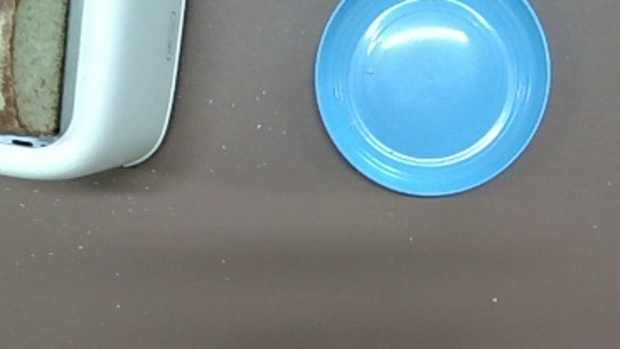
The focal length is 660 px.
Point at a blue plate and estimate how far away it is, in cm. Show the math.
Pixel: (435, 73)
Opposite edges: (315, 75), (550, 75)
Apparent size = 550 - 315 = 235 px
Physical size ≈ 19.8 cm
Distance = focal length * physical size / apparent size = 660 * 19.8 / 235 = 55.6 cm
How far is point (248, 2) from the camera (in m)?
0.555
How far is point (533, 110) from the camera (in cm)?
55.9
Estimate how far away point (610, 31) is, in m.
0.567
